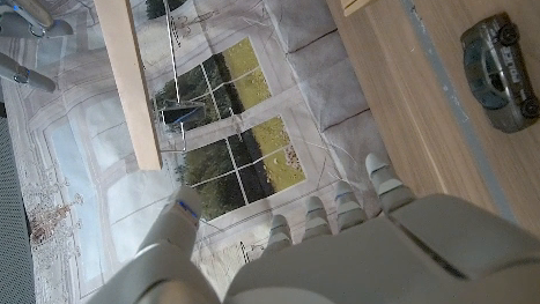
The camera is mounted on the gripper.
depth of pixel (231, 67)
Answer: 0.616 m.
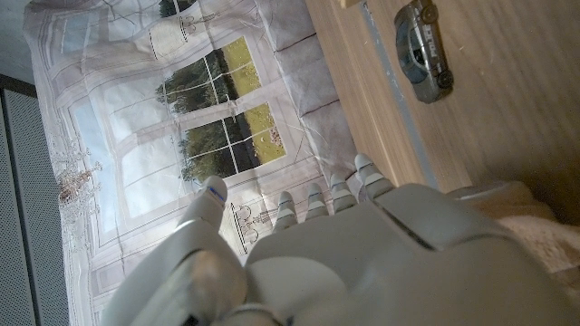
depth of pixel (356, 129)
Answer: 0.446 m.
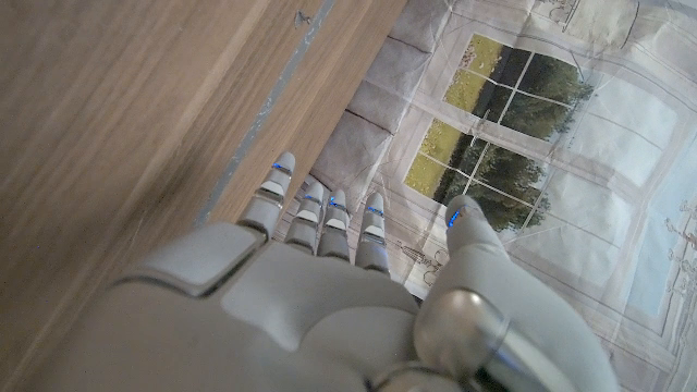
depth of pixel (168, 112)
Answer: 0.164 m.
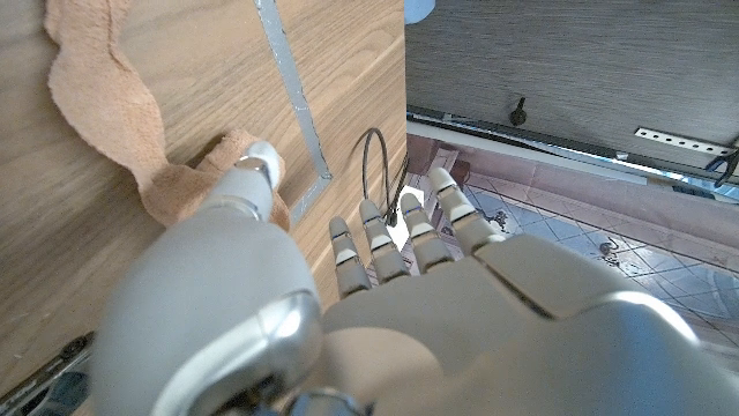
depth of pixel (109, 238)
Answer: 0.157 m.
